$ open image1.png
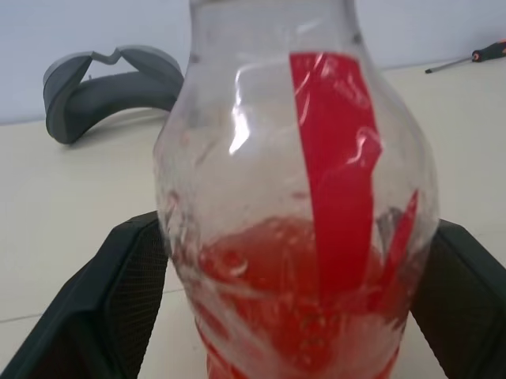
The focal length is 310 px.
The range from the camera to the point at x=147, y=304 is 7.2 cm.
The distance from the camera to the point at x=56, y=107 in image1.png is 31.5 cm.
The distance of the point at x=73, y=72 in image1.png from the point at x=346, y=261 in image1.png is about 33.5 cm.
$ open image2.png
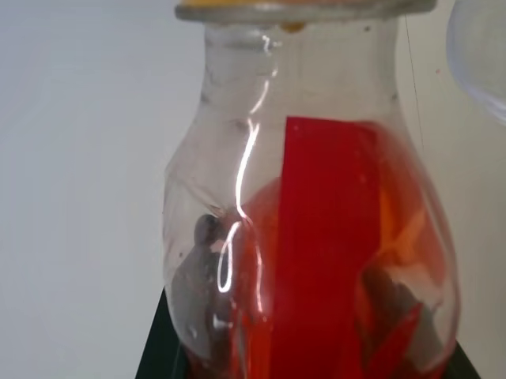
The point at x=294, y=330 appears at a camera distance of 5.9 cm.
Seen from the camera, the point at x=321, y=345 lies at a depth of 5.5 cm.
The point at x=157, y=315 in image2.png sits 6.6 cm from the camera.
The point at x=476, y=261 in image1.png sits 6.4 cm from the camera.
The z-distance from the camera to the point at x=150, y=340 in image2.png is 6.3 cm.
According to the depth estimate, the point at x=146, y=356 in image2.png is 6.3 cm from the camera.
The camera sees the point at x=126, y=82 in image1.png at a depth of 35.5 cm.
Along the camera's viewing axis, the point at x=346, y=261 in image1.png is 7.3 cm out.
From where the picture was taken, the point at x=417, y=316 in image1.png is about 7.9 cm away.
